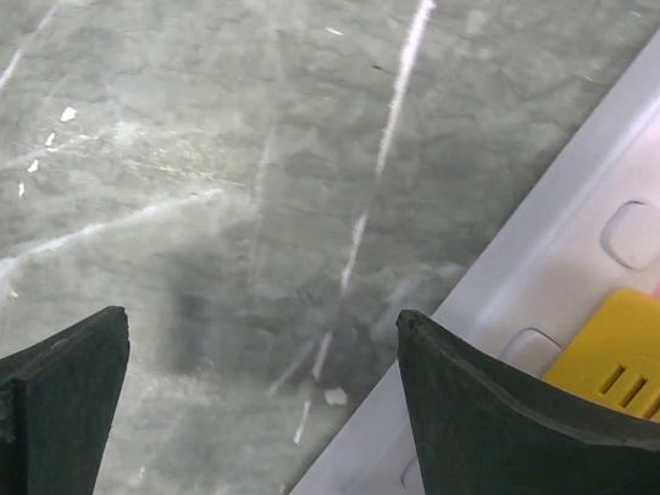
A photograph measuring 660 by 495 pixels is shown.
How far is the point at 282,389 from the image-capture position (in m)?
0.179

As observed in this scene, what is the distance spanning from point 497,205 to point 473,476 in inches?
4.02

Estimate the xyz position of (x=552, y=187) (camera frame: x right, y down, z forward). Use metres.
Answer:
(0.065, -0.018, 0.162)

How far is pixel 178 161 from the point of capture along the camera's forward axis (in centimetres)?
16.7

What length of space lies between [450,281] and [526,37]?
7.9 cm

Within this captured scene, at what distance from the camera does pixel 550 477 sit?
0.067 metres

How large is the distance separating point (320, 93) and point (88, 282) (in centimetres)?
9.8

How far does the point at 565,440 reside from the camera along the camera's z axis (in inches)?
2.52

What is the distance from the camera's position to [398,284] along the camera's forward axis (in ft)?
0.579

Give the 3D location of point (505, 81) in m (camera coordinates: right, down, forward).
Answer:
(0.054, -0.052, 0.171)

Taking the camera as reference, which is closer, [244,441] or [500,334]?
[500,334]

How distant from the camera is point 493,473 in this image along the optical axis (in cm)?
8.4

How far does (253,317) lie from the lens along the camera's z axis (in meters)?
0.175

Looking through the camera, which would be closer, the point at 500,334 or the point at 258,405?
the point at 500,334

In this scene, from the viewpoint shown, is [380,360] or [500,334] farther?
[380,360]

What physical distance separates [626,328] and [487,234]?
0.170 feet

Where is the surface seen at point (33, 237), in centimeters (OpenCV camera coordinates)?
(-9.9, -0.4, 16.7)

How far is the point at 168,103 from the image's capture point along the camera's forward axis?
16.5 centimetres

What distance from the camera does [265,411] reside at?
0.179m

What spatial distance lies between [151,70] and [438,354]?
12.2 cm

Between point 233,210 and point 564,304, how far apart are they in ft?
0.332
